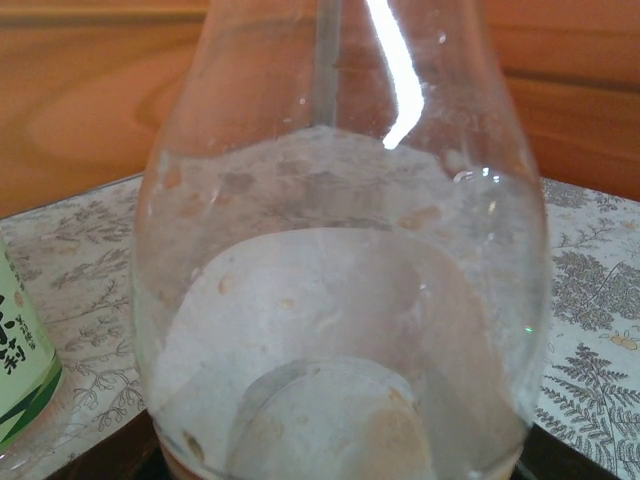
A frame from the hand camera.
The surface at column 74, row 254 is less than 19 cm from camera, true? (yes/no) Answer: No
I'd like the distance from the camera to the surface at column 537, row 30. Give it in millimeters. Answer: 525 mm.
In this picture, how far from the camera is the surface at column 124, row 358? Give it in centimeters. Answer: It's 25.8 cm away.
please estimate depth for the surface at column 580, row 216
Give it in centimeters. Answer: 45.0 cm or so.
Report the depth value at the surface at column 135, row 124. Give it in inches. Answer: Close to 21.1 in.
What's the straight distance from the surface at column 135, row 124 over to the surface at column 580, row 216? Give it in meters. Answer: Looks like 0.581 m.
